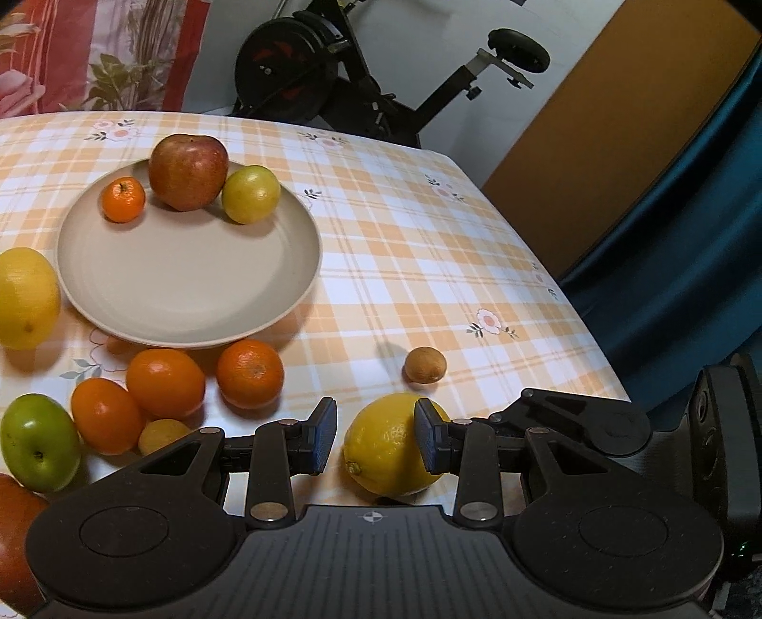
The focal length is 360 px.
[request] From where the camera stands, is the red apple near (186, 166) or the yellow lemon near (382, 456) closer?
[reply] the yellow lemon
[request] What's the grasp width for the small brown fruit near (424, 362) (cm)?
[reply] 2.9 centimetres
[request] At what distance from the camera does the small brown fruit near (424, 362) appear (cm)?
[reply] 23.9 centimetres
